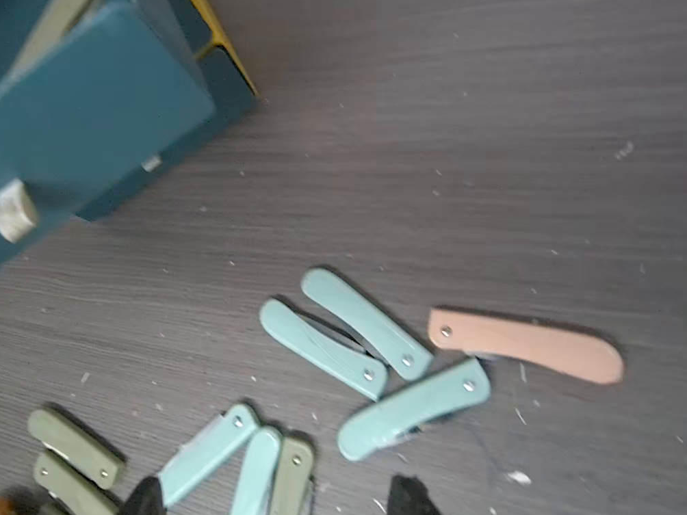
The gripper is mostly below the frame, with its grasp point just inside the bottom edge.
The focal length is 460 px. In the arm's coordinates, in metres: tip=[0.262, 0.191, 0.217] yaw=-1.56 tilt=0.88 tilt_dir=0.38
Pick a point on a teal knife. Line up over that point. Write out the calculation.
Teal knife: at (458, 388)
Where the gripper would land: (431, 443)
Error right in the image: about 0.019 m
Error up in the image: about 0.029 m
Image right, in the arm's axes = (cos(yaw), sin(yaw)) = (cos(-1.56), sin(-1.56)) = (0.011, -1.000)
Image up, in the arm's axes = (-sin(yaw), cos(yaw)) = (1.000, 0.011)
Move = error right * image right + error up * image up = 0.019 * (0.011, -1.000) + 0.029 * (1.000, 0.011) = (0.029, -0.019) m
New position = tip + move = (0.262, 0.191) + (0.029, -0.019) = (0.291, 0.172) m
Distance to move = sqrt(0.029^2 + (-0.019)^2) = 0.035 m
Lined up before moving (within 0.02 m)? 0.035 >= 0.02, so no
